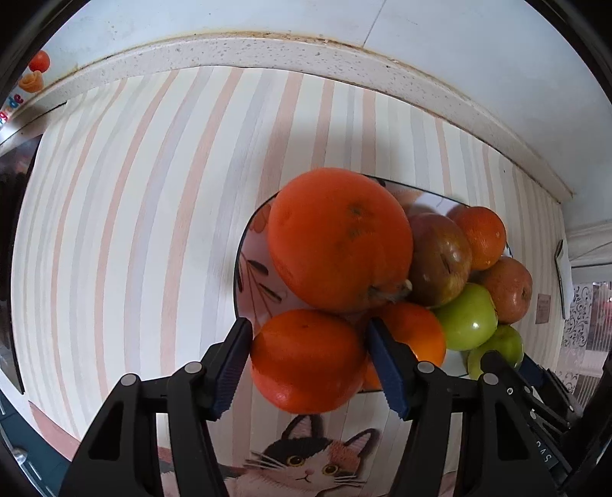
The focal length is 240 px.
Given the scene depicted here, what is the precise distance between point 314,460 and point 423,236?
0.212 meters

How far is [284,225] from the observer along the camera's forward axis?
0.339 feet

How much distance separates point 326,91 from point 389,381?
0.248 m

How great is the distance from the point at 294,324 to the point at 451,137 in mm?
277

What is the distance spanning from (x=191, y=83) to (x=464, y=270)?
29.9cm

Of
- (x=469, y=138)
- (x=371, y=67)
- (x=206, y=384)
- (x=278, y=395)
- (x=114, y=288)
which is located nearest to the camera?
(x=206, y=384)

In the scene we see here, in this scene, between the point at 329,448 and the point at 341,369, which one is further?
the point at 329,448

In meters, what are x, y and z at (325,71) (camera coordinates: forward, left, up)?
(0.188, -0.019, 0.199)

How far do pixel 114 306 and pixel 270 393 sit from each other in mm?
156

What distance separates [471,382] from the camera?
6.3cm

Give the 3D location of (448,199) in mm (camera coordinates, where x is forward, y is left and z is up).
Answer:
(172, -122, 52)

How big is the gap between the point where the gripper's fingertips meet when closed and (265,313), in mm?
33

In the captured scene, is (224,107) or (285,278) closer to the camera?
(285,278)

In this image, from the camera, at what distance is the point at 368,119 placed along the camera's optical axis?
0.649 feet

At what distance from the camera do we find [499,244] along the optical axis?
13.6 cm

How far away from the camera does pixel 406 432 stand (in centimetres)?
17.5

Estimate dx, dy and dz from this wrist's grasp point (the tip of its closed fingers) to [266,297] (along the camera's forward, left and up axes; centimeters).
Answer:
(2.2, 2.7, 1.0)

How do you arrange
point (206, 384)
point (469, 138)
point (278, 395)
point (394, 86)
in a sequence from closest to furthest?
point (206, 384), point (278, 395), point (394, 86), point (469, 138)

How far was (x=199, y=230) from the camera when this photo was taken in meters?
0.165

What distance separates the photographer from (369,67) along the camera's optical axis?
0.173 metres

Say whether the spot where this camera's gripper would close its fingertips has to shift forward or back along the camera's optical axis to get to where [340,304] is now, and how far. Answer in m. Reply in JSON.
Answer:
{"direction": "back", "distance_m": 0.028}

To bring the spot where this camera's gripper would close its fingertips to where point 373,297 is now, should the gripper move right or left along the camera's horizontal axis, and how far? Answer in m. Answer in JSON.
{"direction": "right", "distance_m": 0.029}

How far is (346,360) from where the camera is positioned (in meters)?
0.096

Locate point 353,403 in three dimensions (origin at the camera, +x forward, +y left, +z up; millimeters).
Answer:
(170, -39, -122)

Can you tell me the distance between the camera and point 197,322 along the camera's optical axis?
0.520ft

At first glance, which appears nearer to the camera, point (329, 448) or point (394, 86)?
point (329, 448)
